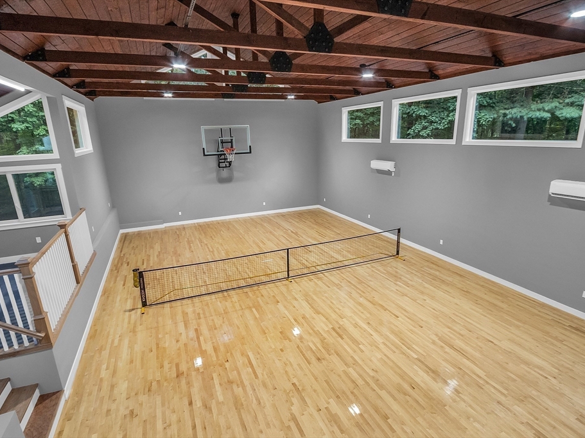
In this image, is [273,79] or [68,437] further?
[273,79]

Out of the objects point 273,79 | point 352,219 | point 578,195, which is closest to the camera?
point 578,195

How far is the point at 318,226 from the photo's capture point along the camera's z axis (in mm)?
8454

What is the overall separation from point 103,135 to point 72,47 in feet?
13.5

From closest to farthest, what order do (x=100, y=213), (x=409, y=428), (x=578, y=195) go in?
(x=409, y=428) → (x=578, y=195) → (x=100, y=213)

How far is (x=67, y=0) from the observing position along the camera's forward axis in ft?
9.71

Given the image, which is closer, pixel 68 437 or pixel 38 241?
pixel 68 437

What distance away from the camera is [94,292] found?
4832 mm

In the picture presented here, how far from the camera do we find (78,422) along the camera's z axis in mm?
2805

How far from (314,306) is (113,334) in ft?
8.80

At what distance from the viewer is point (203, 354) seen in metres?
3.62

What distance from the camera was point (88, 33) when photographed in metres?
2.81

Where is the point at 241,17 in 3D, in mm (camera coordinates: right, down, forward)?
(-804, -3182, 4876)

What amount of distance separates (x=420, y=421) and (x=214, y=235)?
6.28m

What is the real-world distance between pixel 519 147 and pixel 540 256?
1.63m

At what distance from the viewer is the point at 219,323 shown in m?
4.21

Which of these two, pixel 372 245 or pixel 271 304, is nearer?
pixel 271 304

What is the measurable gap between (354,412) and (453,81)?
5407mm

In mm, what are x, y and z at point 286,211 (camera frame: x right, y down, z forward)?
(-179, -234, 10171)

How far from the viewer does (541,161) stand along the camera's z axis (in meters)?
4.17

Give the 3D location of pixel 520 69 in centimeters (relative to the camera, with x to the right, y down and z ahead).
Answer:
(329, -216, 429)

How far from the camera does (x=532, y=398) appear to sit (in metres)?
2.81

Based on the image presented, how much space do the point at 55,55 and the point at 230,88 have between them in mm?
3152
